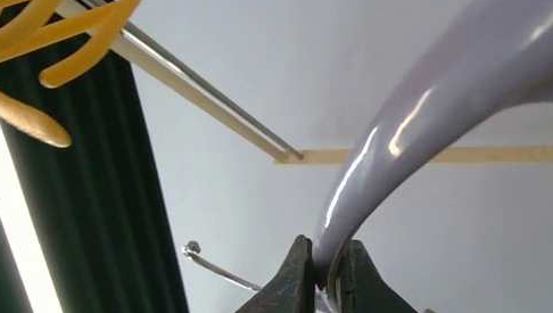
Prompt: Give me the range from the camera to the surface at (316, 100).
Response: approximately 84.3 cm

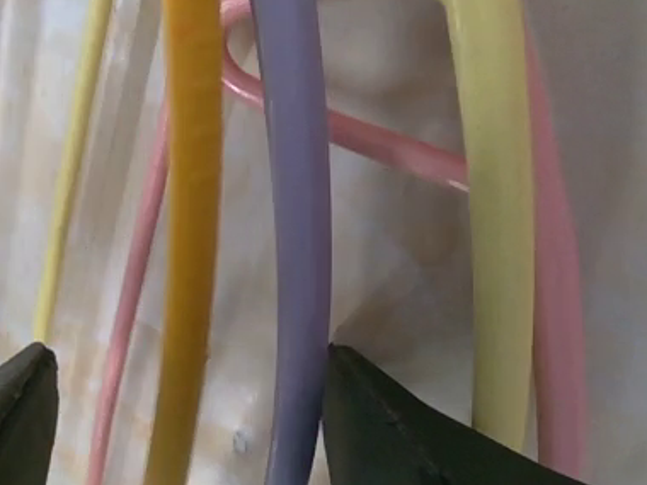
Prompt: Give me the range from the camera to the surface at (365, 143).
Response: approximately 12.6 cm

